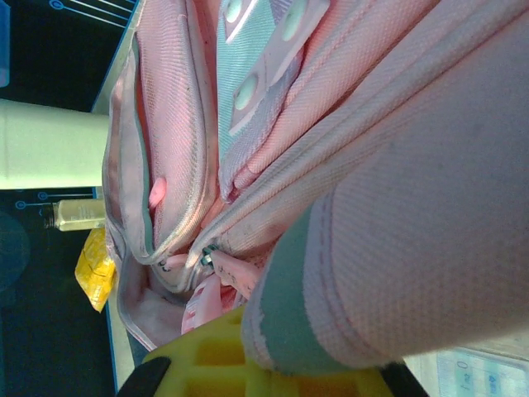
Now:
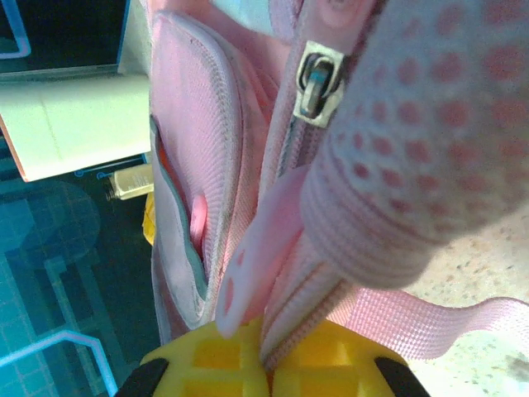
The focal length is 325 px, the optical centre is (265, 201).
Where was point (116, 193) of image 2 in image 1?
[56, 222]
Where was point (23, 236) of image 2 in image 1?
out of view
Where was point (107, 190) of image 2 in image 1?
[47, 217]
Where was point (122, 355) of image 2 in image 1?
out of view
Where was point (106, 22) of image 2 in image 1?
[88, 72]
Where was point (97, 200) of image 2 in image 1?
[32, 236]
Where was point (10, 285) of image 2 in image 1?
out of view
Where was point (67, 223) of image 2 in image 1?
out of view
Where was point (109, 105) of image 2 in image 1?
[72, 133]
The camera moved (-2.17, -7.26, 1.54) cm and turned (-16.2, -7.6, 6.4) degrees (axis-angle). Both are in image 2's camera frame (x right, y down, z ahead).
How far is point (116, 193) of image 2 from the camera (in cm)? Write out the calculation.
Same point in image 1: (56, 222)
Lens distortion: small
With the camera's turn undone = (56, 222) rotated by (16.2, 7.6, -6.4) degrees = (109, 151)
Shift in y = 151 − 193 = -42 px
Pixels from centre = 151 − 201 = -50 px
Depth = (focal length × move down − pixels from centre × move ahead) ÷ shift = (325 × (-7.26) − (-50) × 1.54) ÷ (-42) = (-2359.5 − (-77)) ÷ (-42) = -2282.5 ÷ (-42) = 54.3 cm
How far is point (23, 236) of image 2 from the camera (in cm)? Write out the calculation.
Same point in image 1: out of view, so can't triangulate
Depth ≈ 63.1 cm
